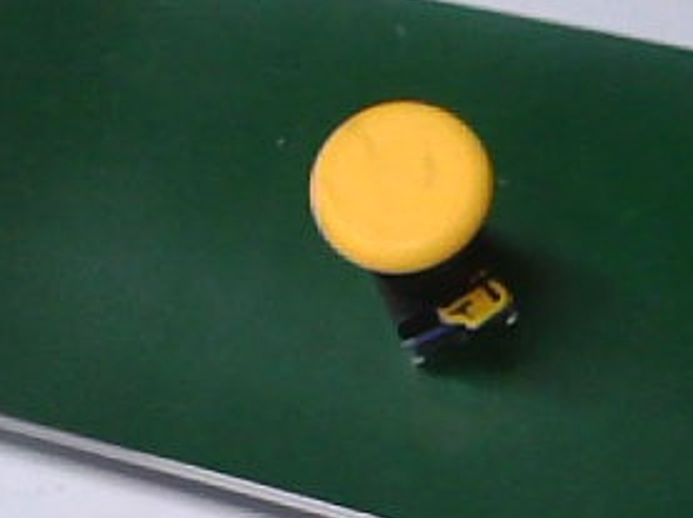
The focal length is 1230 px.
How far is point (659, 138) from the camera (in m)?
0.33
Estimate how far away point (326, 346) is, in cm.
31.9
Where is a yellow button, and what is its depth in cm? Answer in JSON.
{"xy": [401, 181], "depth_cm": 24.8}
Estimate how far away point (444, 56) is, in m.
0.34
